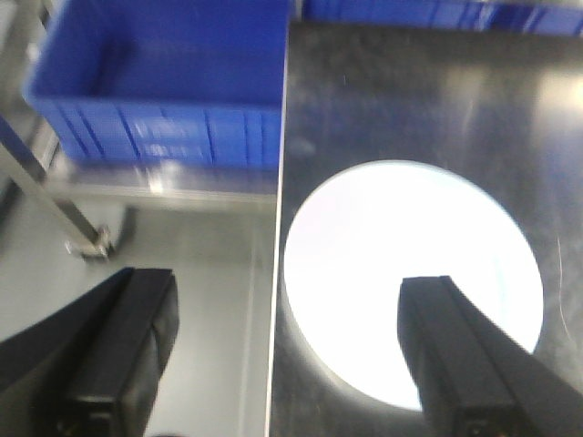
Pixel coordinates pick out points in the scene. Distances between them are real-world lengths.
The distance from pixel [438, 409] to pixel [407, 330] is 2 centimetres.
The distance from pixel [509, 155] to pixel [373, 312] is 20 centimetres.
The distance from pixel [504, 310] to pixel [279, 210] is 18 centimetres.
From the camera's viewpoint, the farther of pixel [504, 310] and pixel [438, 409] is pixel [504, 310].
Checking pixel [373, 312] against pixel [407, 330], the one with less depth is pixel [407, 330].
